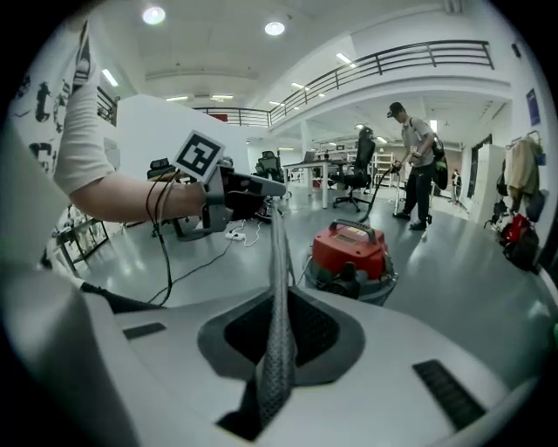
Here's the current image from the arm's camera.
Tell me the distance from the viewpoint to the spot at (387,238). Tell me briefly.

The spot at (387,238) appears at a camera distance of 111.7 cm.

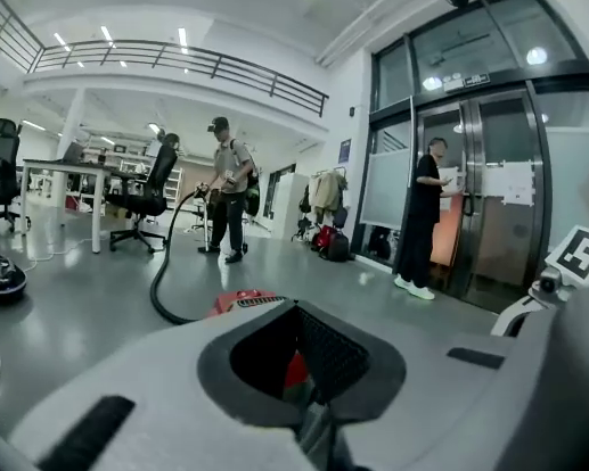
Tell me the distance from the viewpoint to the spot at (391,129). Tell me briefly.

The spot at (391,129) appears at a camera distance of 249.3 cm.

